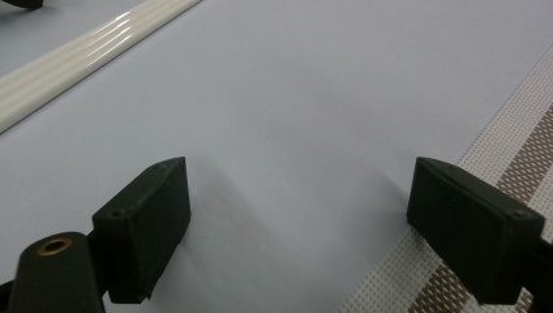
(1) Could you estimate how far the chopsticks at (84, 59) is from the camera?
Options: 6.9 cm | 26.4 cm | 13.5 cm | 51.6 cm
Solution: 13.5 cm
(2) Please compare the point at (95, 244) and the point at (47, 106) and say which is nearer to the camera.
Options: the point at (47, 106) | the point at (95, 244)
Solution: the point at (95, 244)
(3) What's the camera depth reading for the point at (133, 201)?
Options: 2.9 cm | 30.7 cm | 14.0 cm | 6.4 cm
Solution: 6.4 cm
